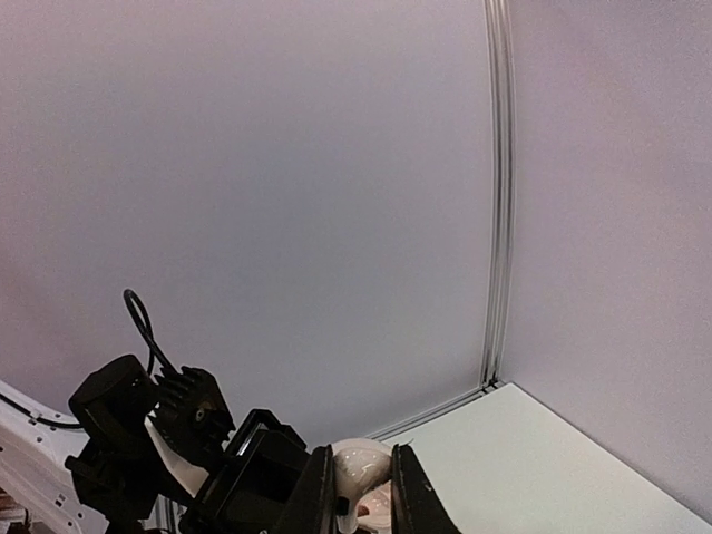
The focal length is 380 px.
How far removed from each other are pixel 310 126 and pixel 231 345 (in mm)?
352

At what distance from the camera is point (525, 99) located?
0.598m

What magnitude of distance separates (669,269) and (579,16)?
1.333 feet

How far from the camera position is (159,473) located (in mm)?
236

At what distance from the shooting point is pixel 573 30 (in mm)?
454

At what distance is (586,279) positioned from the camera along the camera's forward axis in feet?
1.836

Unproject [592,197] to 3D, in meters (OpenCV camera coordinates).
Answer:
(0.376, -0.110, 0.519)

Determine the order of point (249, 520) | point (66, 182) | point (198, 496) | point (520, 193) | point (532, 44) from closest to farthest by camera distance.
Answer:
point (249, 520)
point (198, 496)
point (66, 182)
point (532, 44)
point (520, 193)

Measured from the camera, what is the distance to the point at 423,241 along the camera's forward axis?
663mm

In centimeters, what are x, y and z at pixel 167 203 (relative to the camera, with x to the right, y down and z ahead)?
(-25.6, -8.6, 47.0)

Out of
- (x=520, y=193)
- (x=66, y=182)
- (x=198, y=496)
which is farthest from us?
(x=520, y=193)

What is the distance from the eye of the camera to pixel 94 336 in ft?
1.534

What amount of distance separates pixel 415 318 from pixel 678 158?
1.719ft

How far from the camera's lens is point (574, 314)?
59.6cm

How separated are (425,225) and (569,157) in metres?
0.280

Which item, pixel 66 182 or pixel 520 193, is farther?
pixel 520 193

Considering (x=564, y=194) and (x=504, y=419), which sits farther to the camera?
(x=504, y=419)

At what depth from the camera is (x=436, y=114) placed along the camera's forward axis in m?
0.603

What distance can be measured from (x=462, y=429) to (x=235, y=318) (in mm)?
466

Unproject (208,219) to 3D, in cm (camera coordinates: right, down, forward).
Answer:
(-20.5, -6.7, 50.1)

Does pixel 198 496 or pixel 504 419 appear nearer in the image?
pixel 198 496

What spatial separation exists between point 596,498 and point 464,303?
457 mm

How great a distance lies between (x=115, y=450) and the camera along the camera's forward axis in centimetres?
21.6
